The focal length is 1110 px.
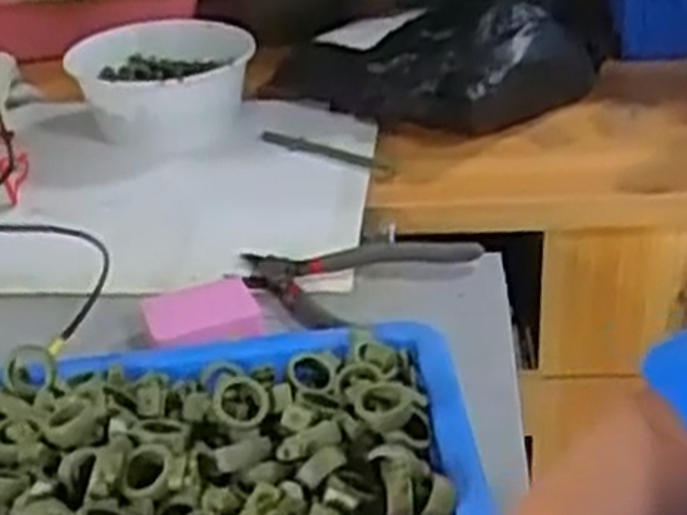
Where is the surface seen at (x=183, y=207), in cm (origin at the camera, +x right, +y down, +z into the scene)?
(-13.3, -4.1, 91.5)

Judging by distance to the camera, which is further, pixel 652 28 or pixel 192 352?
pixel 652 28

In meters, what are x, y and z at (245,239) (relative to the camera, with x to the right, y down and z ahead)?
(-0.080, -0.014, 0.907)

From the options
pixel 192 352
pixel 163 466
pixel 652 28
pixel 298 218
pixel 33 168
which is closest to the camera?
pixel 163 466

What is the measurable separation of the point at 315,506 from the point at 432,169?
0.53 m

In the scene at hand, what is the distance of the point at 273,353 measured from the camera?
59.5cm

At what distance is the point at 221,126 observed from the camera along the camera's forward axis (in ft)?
3.36

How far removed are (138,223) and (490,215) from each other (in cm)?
28.1

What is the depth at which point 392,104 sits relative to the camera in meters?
1.03

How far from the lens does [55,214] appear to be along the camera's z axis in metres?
0.93

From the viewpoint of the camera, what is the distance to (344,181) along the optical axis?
0.94 m

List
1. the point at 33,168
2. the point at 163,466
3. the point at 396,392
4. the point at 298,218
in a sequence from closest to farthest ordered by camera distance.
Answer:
the point at 163,466
the point at 396,392
the point at 298,218
the point at 33,168

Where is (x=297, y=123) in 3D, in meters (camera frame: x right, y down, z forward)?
(-0.044, -0.126, 1.058)

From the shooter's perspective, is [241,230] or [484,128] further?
[484,128]

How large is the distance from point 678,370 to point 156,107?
0.68 meters

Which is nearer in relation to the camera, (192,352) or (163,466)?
(163,466)

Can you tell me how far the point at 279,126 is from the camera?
1.06m

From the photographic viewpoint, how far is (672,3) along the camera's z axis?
1088 mm

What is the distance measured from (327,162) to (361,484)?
0.53 m

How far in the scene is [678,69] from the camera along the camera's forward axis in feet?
3.61

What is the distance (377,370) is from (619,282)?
41.9 centimetres

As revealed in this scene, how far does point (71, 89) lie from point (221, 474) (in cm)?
73.4

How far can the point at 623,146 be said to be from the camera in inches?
37.50
